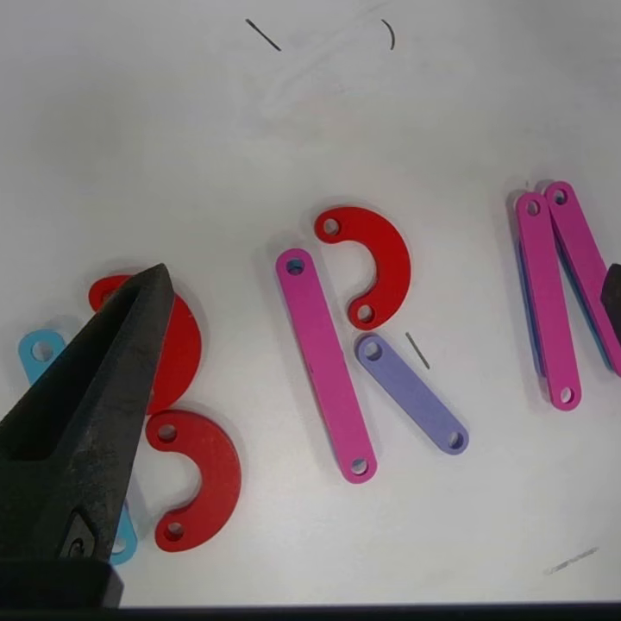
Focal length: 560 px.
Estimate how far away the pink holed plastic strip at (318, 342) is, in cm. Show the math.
Actual size ≈ 13.1 cm
Edges: (289, 250), (363, 481)
Size in the image = sqrt((363 - 289)^2 + (481 - 250)^2) = 243 px
Distance = focal length * actual size / size in the image = 560 * 13.1 / 243 = 30.2 cm
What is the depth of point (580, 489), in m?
0.344
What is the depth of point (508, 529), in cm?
33.3
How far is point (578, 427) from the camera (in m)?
0.344
